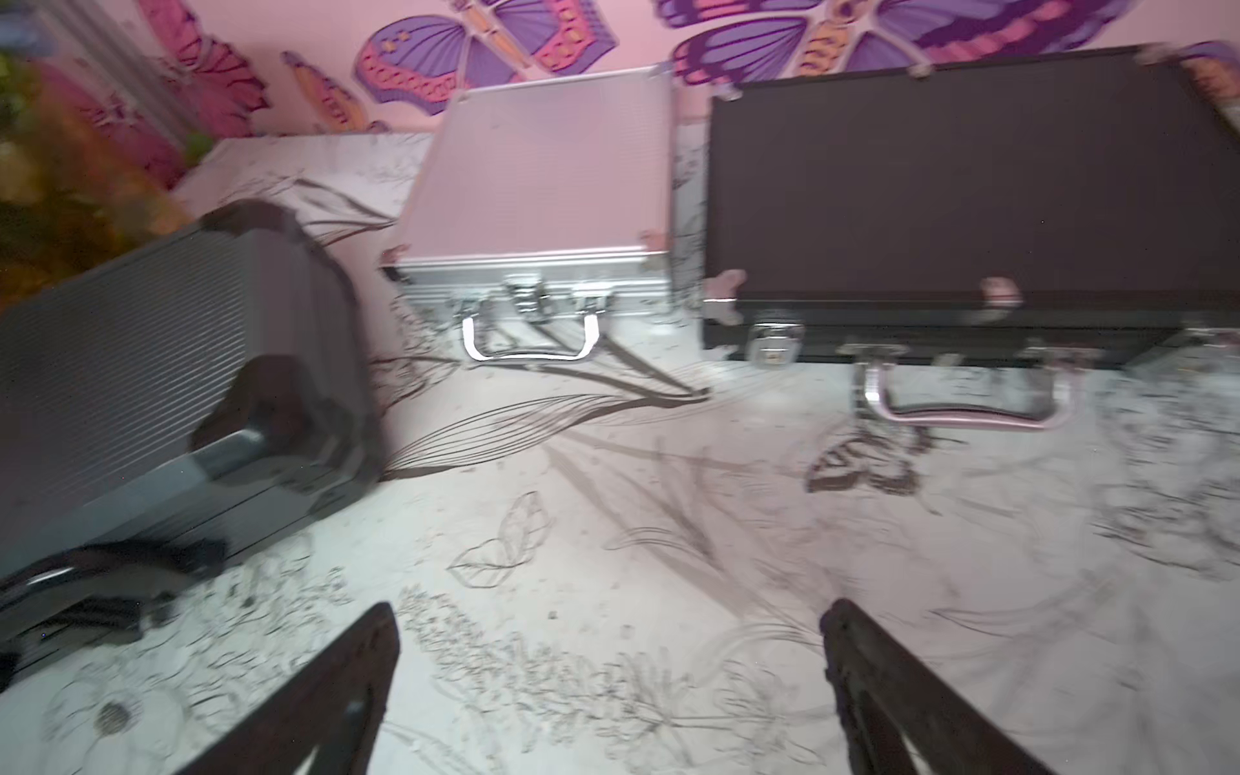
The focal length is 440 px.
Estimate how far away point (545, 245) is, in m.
0.300
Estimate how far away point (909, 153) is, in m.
0.282
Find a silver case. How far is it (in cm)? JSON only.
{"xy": [540, 197], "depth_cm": 32.5}
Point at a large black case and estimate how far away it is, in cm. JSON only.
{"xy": [1053, 173], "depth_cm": 25.6}
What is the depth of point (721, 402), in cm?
28.9
